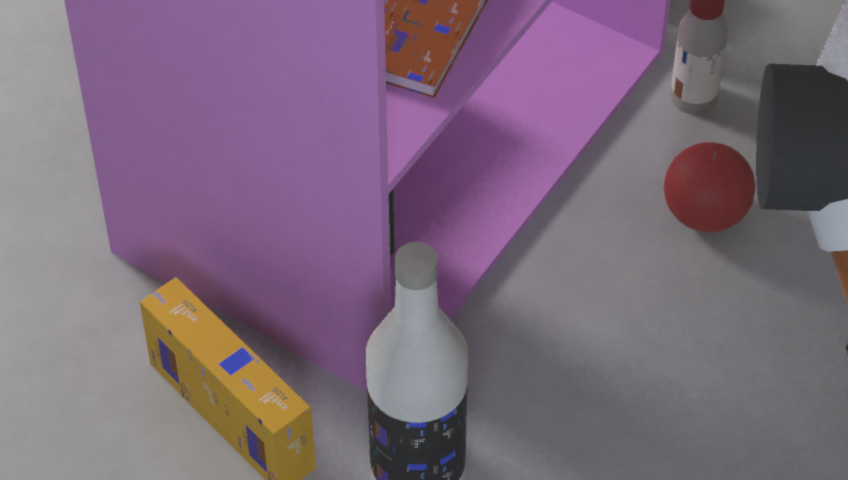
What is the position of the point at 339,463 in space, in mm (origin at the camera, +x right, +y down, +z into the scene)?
(-69, 182, 1811)

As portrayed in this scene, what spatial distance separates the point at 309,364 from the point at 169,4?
0.39 metres

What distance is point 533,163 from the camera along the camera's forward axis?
1.99 metres

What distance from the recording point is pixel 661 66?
6.819 feet

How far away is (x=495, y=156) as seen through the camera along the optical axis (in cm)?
199.8

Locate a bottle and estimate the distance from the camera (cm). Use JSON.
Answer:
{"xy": [699, 57], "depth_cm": 198.1}

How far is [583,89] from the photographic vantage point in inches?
80.61

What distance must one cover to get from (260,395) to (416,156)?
0.774 feet

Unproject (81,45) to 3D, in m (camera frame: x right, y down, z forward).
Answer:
(-0.266, -0.151, 1.728)

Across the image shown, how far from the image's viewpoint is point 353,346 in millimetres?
1813

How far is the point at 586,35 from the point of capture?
82.26 inches

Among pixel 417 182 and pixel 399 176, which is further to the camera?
pixel 417 182

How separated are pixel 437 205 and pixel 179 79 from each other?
357 mm

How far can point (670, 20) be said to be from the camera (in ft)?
6.94

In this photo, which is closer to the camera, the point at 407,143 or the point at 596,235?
the point at 407,143

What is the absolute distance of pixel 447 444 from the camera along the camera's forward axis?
66.71 inches

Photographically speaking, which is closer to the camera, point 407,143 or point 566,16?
point 407,143

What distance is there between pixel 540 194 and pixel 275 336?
27.5 centimetres
